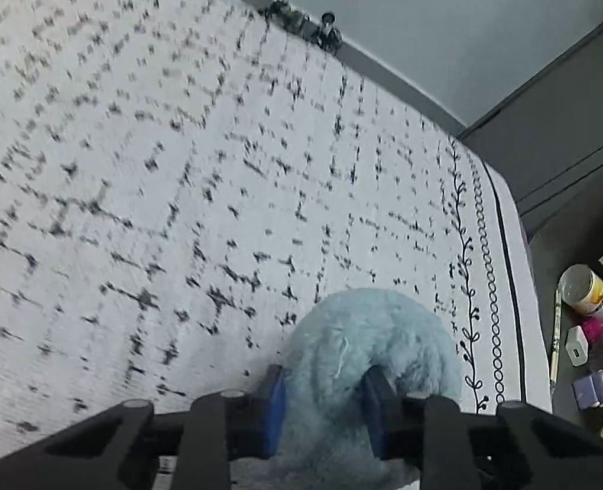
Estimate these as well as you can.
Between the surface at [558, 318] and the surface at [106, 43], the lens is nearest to the surface at [106, 43].
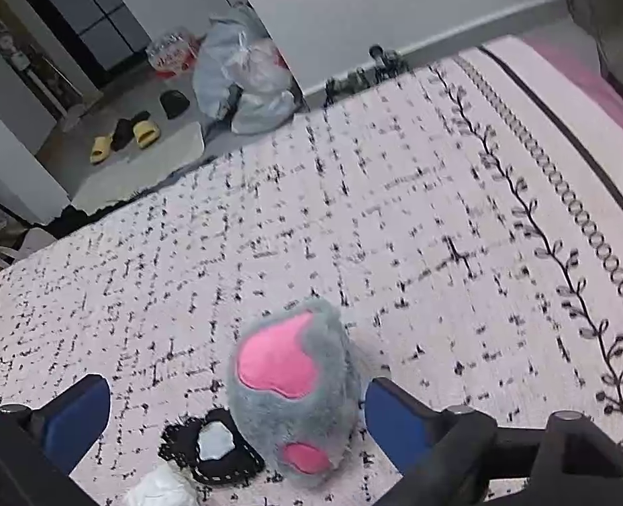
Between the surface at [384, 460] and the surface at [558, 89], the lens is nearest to the surface at [384, 460].
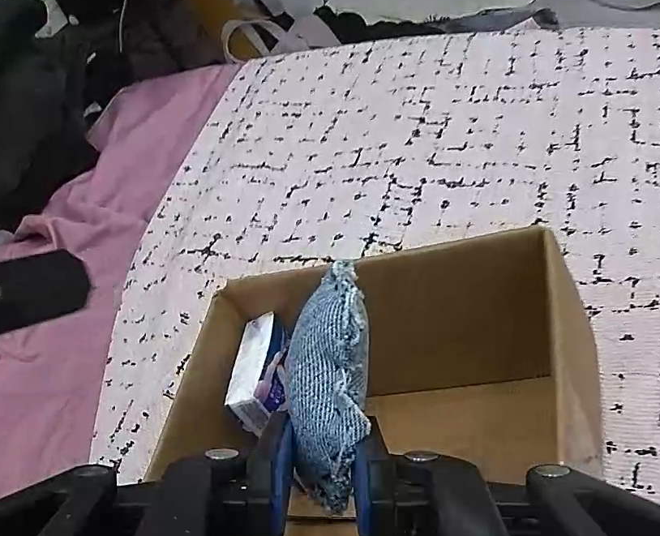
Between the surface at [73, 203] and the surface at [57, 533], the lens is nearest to the surface at [57, 533].
